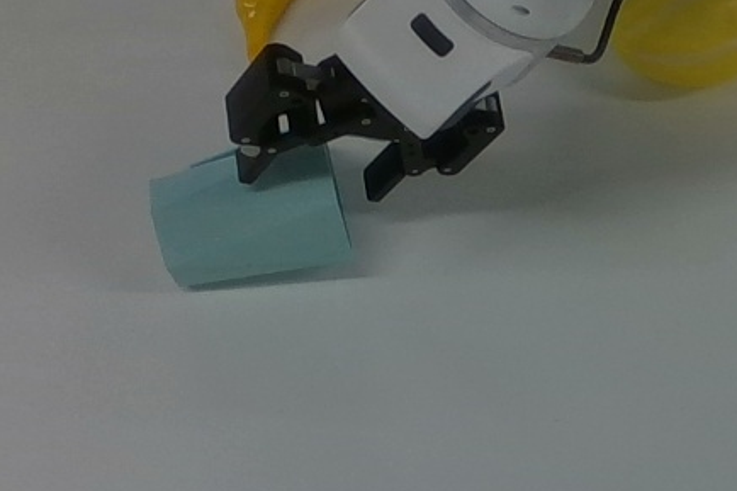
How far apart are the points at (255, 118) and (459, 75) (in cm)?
14.7
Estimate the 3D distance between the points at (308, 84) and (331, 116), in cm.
2.6
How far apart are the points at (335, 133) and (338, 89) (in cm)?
3.4
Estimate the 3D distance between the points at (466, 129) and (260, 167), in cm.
11.5
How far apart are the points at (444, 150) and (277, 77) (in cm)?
13.3
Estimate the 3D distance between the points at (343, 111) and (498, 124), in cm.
9.0
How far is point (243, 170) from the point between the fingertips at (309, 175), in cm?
4.6
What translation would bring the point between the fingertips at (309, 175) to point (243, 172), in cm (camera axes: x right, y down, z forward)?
-3.3, 0.1, -3.2
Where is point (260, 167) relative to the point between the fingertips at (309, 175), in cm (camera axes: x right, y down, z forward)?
-2.2, -0.1, -4.2
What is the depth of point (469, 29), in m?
0.691
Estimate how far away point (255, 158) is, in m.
0.834
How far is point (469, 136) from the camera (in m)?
0.841
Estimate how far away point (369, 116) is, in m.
0.791
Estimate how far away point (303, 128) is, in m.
0.802
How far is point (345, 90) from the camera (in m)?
0.776
